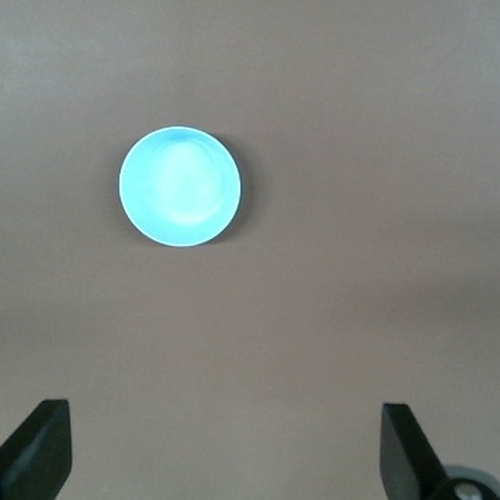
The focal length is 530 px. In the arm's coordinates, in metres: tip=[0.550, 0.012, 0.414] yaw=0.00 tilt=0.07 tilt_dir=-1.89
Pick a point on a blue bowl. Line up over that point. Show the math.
Blue bowl: pixel (177, 177)
Spot straight below the gripper: (260, 207)
Offset right in the image ≈ -0.086 m
Offset up in the image ≈ 0.033 m
Image right, in the arm's axes = (cos(yaw), sin(yaw)) = (cos(0.00), sin(0.00)) = (1.000, 0.000)
Image up, in the arm's axes = (-sin(yaw), cos(yaw)) = (0.000, 1.000)
Move = offset right × image right + offset up × image up = -0.086 × (1.000, 0.000) + 0.033 × (0.000, 1.000) = (-0.086, 0.033) m
New position = tip + move = (0.550, 0.012) + (-0.086, 0.033) = (0.464, 0.045) m
Distance to move = √((-0.086)² + 0.033²) = 0.092 m
Lined up before moving (within 0.02 m)? 0.092 ≥ 0.02, so no
